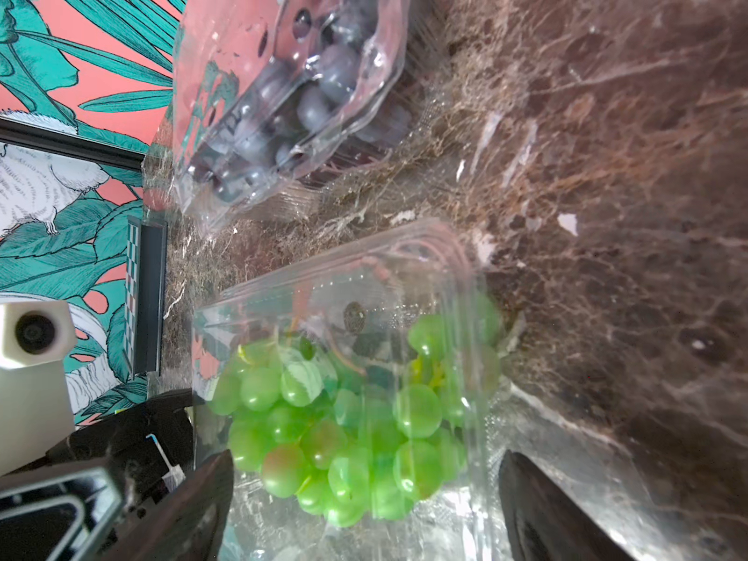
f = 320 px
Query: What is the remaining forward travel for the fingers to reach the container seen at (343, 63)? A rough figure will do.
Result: about 5cm
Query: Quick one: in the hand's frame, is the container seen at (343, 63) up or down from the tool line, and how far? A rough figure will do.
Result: 10cm up
